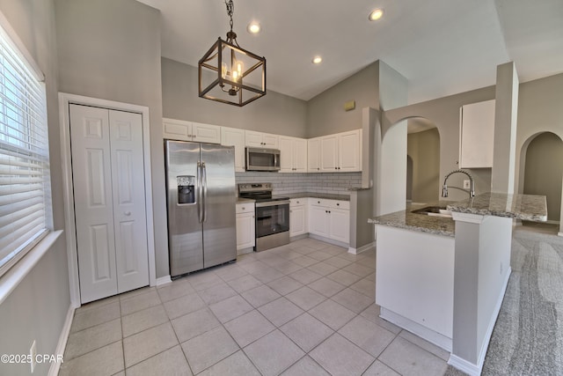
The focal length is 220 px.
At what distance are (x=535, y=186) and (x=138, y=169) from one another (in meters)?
8.59

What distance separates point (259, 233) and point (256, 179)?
1.15 meters

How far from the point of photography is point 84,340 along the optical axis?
5.87ft

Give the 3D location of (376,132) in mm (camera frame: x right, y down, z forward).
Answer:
(1673, -980, 3863)

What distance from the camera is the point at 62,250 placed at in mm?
2002

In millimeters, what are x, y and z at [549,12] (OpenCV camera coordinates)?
(3557, -2325, 2900)

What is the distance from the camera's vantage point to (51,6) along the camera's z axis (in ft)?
6.55

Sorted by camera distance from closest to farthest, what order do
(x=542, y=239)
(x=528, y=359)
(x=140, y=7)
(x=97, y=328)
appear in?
(x=528, y=359) → (x=97, y=328) → (x=140, y=7) → (x=542, y=239)

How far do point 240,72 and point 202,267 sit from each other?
8.16 feet

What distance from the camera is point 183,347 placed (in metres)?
1.72

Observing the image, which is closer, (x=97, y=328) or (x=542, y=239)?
(x=97, y=328)

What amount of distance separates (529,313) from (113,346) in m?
3.72

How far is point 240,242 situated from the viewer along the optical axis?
362 cm

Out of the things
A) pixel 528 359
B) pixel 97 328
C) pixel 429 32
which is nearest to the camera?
pixel 528 359

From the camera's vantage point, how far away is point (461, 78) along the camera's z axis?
4.44m

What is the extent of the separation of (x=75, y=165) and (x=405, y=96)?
5526 mm

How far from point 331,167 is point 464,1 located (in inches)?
112

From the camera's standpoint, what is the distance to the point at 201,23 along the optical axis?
2.75 m

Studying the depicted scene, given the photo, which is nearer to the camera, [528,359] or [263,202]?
[528,359]

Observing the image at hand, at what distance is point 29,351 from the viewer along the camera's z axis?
1.17 m

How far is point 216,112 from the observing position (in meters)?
3.85

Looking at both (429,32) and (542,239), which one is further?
(542,239)

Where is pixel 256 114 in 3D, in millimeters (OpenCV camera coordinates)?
(-500, -1475, 4359)
